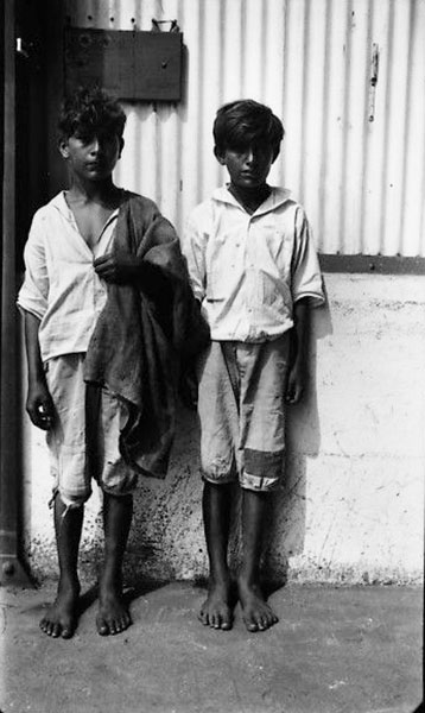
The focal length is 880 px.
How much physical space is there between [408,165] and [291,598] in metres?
1.90

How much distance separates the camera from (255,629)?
338 centimetres

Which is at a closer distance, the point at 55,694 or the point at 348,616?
the point at 55,694

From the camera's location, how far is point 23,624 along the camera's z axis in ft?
11.2

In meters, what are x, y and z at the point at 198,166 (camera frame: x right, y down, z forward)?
(-0.06, -0.80, 3.69)

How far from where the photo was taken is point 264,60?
3.63 m

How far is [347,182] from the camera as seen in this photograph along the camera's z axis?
12.2 ft

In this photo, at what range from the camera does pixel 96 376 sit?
3236mm

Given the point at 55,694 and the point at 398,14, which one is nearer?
the point at 55,694

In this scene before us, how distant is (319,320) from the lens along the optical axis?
145 inches

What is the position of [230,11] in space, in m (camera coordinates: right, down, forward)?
(0.08, -1.42, 3.61)

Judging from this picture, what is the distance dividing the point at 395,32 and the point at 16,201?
1719mm

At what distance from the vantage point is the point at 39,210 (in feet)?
11.0

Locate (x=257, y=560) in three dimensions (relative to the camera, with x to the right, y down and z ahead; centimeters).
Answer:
(18, 83, 356)

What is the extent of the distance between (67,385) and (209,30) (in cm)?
158

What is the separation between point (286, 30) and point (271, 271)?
105 cm

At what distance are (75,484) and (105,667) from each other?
0.67 m

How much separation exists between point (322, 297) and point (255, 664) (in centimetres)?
142

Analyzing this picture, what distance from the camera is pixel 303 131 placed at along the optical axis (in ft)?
12.1

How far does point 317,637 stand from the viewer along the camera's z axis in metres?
3.36
